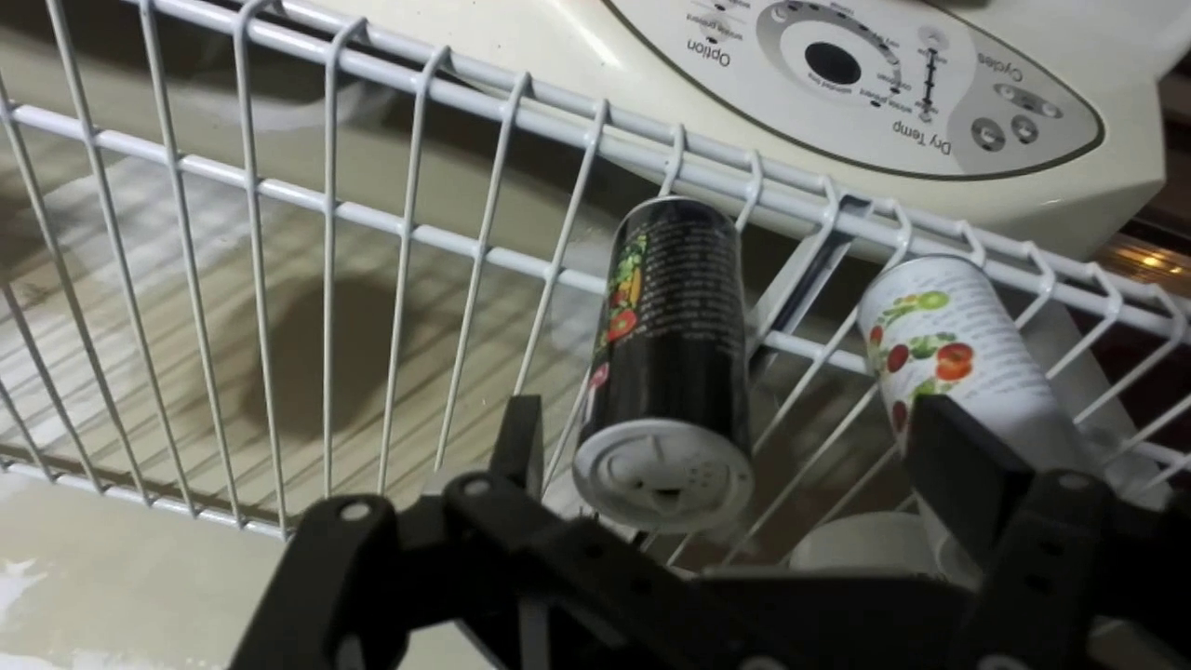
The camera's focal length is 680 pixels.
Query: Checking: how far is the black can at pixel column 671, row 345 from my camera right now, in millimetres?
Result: The black can at pixel column 671, row 345 sits about 157 mm away.
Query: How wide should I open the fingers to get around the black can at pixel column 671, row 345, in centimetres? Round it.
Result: I'd estimate 4 cm.
